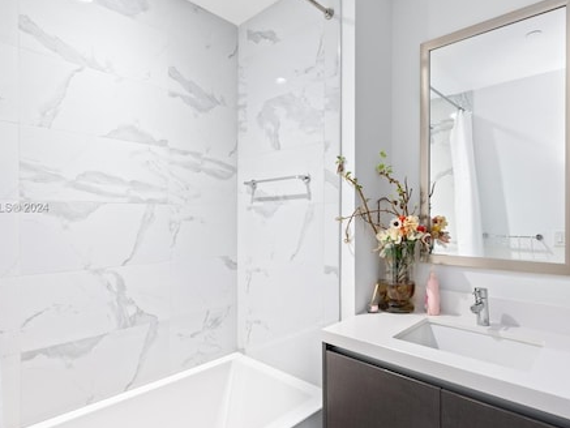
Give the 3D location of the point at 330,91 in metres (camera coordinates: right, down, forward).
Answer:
(0.22, -0.57, 1.64)

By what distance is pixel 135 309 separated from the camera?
5.71 ft

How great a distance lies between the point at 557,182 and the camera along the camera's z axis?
1233 mm

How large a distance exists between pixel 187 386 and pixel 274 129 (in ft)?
4.60

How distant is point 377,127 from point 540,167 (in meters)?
0.68

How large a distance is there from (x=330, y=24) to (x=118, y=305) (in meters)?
1.63

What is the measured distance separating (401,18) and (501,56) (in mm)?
540

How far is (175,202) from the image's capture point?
6.21 ft

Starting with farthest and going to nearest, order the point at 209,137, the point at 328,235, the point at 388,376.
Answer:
the point at 209,137
the point at 328,235
the point at 388,376

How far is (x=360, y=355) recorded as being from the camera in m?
1.26

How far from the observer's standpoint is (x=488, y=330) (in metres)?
1.29

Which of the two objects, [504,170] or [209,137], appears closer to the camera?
[504,170]

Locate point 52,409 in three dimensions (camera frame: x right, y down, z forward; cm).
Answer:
(-93, 78, 151)

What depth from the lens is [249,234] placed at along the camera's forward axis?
6.87ft

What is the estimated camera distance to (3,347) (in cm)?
139

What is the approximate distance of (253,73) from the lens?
2059 millimetres

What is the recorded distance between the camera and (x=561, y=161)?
1.22m

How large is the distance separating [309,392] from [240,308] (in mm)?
684

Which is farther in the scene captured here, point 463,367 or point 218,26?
point 218,26

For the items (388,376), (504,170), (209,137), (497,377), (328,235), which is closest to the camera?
(497,377)

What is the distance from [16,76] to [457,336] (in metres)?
1.96

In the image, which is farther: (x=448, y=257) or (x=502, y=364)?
(x=448, y=257)

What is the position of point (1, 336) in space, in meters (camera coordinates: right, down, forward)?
(-1.03, 0.45, 1.38)
